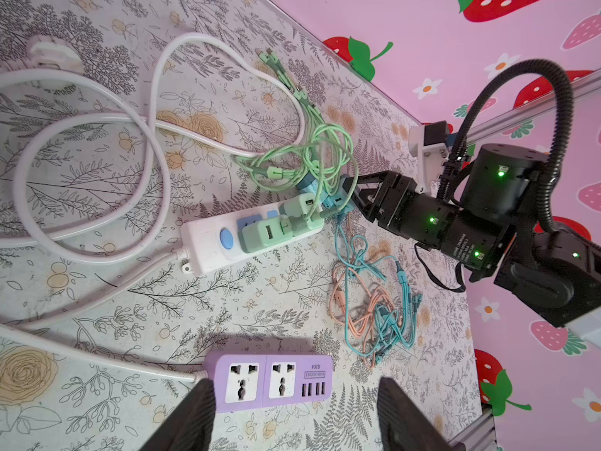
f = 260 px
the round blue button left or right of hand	left
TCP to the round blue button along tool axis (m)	0.178
